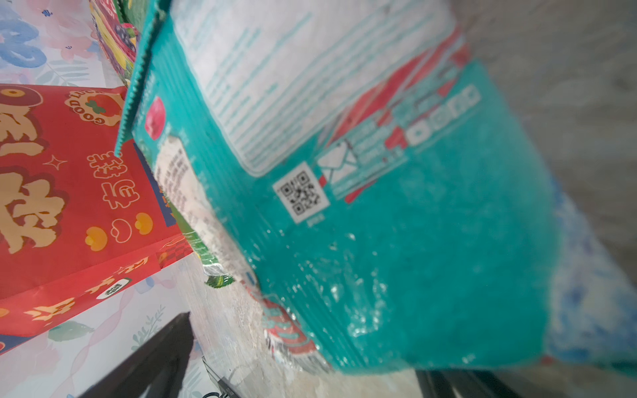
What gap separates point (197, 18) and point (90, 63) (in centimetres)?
66.6

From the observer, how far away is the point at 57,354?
572 millimetres

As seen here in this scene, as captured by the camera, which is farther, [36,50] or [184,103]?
[36,50]

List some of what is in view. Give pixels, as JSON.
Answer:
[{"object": "teal packet", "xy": [379, 206]}]

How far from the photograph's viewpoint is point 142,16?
12.0 centimetres

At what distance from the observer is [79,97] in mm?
242

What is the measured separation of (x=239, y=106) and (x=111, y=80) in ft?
1.833

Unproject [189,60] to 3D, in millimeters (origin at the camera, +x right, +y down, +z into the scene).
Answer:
(-34, -40, 68)

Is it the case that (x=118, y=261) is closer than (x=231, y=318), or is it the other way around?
(x=118, y=261)

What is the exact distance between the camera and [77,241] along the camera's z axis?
0.664ft

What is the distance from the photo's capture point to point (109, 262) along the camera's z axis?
22.0 cm

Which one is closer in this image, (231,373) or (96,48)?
(231,373)

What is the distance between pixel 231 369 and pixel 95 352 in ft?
1.551

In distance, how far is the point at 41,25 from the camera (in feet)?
1.330

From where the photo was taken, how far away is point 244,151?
0.067 metres

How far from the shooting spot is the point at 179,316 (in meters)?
0.089

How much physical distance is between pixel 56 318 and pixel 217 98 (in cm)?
32.2

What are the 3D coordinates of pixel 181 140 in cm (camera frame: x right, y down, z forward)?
(-4.3, -2.0, 8.0)
